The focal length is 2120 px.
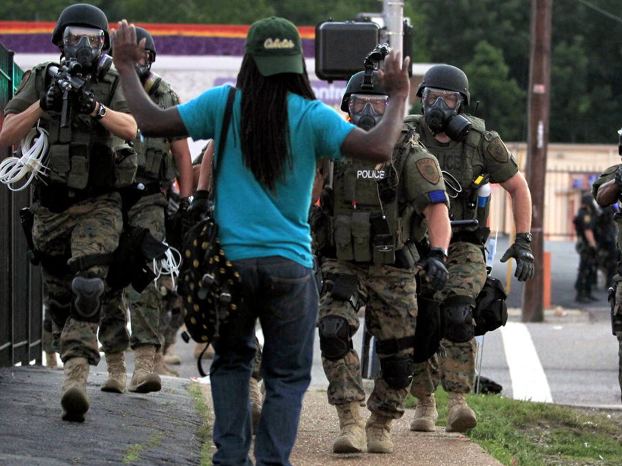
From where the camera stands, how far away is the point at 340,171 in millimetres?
12022

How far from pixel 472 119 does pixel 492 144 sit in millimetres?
347

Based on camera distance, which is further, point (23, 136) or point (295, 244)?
point (23, 136)

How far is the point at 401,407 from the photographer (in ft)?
39.0

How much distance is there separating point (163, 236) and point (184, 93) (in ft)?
121

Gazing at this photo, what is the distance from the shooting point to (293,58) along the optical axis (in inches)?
338

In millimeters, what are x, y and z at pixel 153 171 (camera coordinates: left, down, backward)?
(1048, -412, -14130)

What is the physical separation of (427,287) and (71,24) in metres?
2.60

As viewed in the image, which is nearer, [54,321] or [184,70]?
[54,321]

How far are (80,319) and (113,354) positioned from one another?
2.01 meters

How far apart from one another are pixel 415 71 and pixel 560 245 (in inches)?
426

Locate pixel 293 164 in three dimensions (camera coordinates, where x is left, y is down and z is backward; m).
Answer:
(0.07, -0.28, -8.56)

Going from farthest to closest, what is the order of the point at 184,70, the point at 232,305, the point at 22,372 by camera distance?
the point at 184,70 → the point at 22,372 → the point at 232,305

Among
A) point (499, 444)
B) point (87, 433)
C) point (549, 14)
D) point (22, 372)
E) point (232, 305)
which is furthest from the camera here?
point (549, 14)

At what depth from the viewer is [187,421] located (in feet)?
40.6

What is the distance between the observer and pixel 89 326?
460 inches

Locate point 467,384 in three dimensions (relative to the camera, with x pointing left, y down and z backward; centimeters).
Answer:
(-96, 93, -1297)

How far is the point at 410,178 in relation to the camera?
11.9 metres

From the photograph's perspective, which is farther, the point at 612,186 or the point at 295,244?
the point at 612,186

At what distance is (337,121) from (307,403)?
23.1 ft

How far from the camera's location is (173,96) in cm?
1430

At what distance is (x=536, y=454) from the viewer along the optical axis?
13.6 metres

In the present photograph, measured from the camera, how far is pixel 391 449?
11.8 meters
